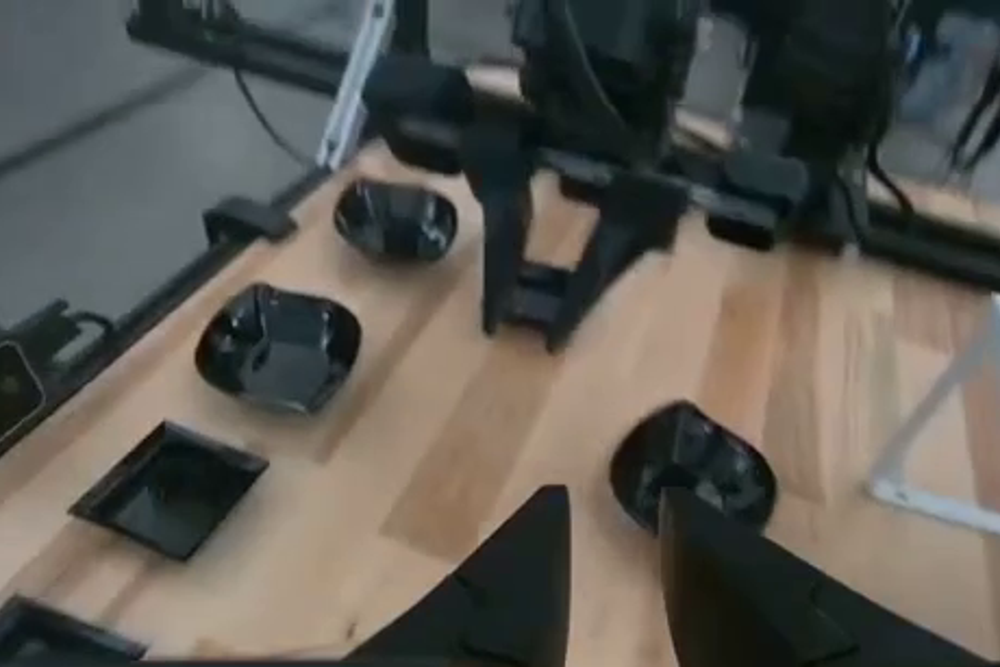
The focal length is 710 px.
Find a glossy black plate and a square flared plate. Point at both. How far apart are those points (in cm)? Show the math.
Glossy black plate: at (681, 452), depth: about 37.4 cm
Square flared plate: at (164, 498), depth: about 33.2 cm
Gap across the image: about 25.3 cm
Depth gap = 37.4 - 33.2 = 4.2 cm
Total distance = sqrt(gap across the image^2 + depth gap^2) = sqrt(25.3^2 + 4.2^2) = 25.6 cm
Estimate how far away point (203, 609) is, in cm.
30.5
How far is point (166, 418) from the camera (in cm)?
37.3
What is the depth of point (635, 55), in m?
0.243
